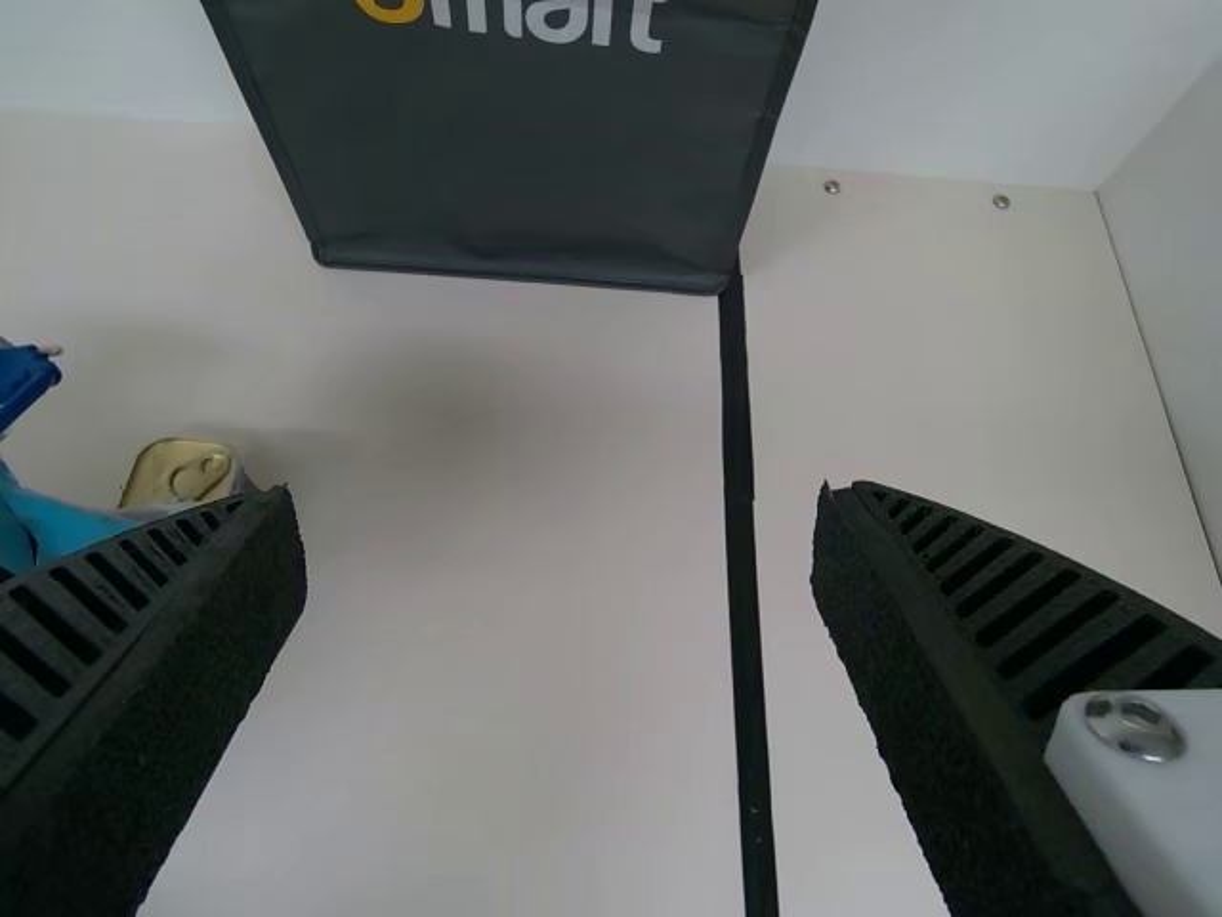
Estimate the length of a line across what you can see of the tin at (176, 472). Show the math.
Physical size: about 5.8 cm
Opposite edges: (131, 474), (240, 470)
Size in the image = sqrt((240 - 131)^2 + (474 - 470)^2) = 109 px
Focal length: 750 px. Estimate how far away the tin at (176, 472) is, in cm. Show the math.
Depth = focal length * physical size / size in the image = 750 * 5.8 / 109 = 39.9 cm
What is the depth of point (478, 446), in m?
0.479
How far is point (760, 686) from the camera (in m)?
0.427
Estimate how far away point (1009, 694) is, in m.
0.072
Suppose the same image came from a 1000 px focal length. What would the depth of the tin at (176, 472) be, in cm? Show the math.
Depth = focal length * physical size / size in the image = 1000 * 5.8 / 109 = 53.2 cm
